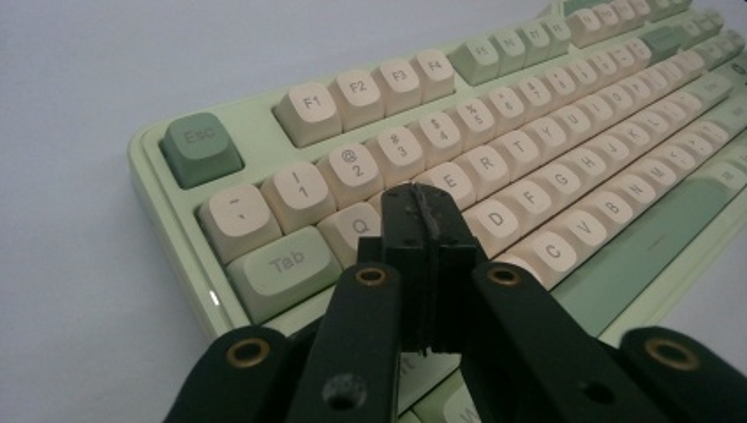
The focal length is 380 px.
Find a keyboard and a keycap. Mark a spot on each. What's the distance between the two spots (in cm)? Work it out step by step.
Keyboard: pixel (566, 117), depth: about 16.4 cm
Keycap: pixel (201, 154), depth: about 10.8 cm
Difference across the image: about 13.4 cm
Depth difference = 16.4 - 10.8 = 5.6 cm
Straight-line distance = sqrt(difference across the image^2 + depth difference^2) = sqrt(13.4^2 + 5.6^2) = 14.5 cm
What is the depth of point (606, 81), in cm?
18.9
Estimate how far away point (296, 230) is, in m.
0.11
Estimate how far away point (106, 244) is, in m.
0.13
